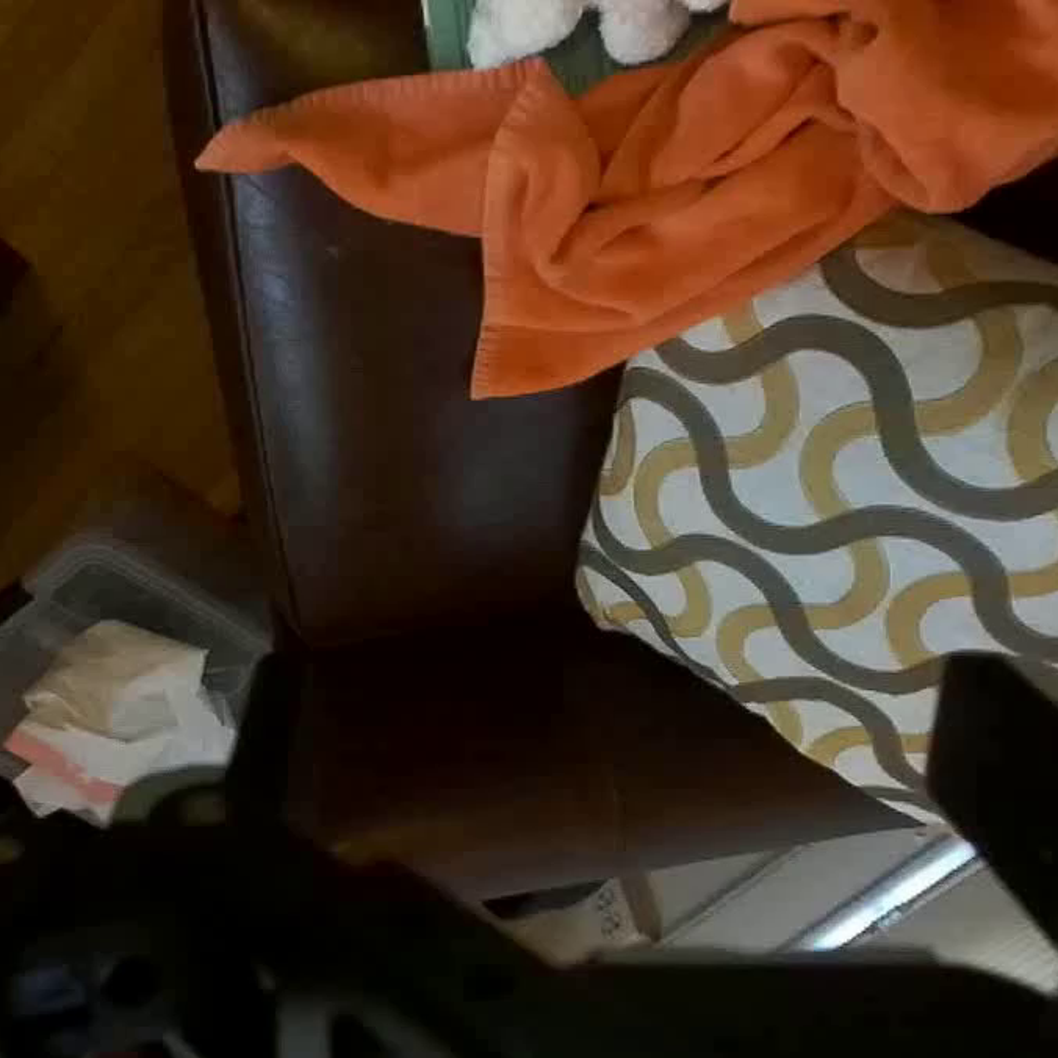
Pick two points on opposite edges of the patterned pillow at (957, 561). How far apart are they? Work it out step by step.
Physical size ≈ 36.6 cm
Opposite edges: (881, 797), (1054, 267)
Apparent size = √((1054 - 881)² + (797 - 267)²) = 558 px
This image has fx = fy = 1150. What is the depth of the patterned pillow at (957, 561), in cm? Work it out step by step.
Distance = focal length × physical size / apparent size = 1150 × 36.6 / 558 = 75.4 cm
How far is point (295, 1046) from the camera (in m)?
0.097
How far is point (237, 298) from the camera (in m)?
0.832
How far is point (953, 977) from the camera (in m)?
0.094
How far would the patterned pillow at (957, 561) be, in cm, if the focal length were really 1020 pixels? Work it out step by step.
Distance = focal length × physical size / apparent size = 1020 × 36.6 / 558 = 66.9 cm
